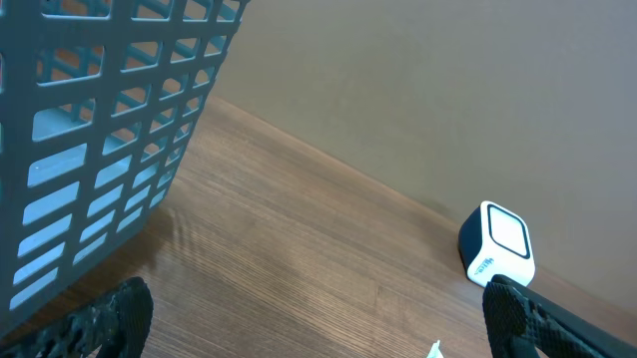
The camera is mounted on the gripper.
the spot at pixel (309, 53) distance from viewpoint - 22.4 in
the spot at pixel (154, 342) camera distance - 9.0 in
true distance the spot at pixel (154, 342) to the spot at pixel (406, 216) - 17.0 in
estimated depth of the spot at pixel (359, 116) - 23.4 in
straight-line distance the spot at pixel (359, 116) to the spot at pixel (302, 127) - 4.5 in
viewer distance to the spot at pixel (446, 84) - 21.3 in
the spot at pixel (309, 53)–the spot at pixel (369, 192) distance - 10.5 in
